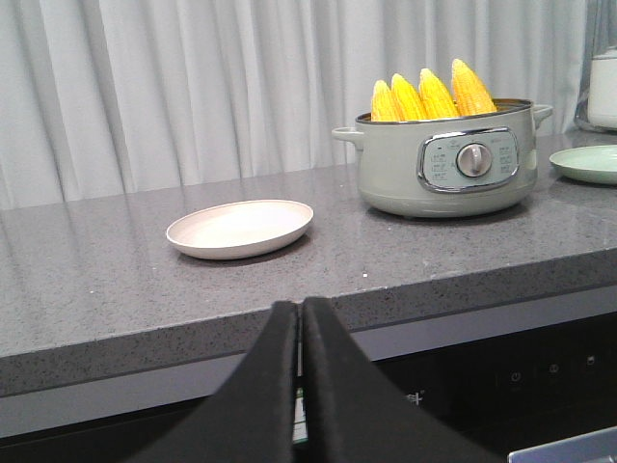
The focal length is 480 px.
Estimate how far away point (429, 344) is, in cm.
51.0
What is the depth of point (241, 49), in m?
1.001
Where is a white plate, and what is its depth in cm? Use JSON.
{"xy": [236, 231], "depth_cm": 67.5}
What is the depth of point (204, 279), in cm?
53.9
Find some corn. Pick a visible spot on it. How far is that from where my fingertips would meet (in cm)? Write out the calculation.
Where the fingertips would meet: pixel (299, 330), depth ~ 12.0 cm
Corn: pixel (474, 100), depth ~ 70.7 cm
Ahead = object depth - fingertip depth = 70.7 - 12.0 = 58.7 cm
Right of the fingertips ~ 25.9 cm
Down from the fingertips ~ -19.3 cm
Straight-line distance = sqrt(ahead**2 + right**2 + down**2) = sqrt(58.7**2 + 25.9**2 + (-19.3)**2) = 67.0 cm
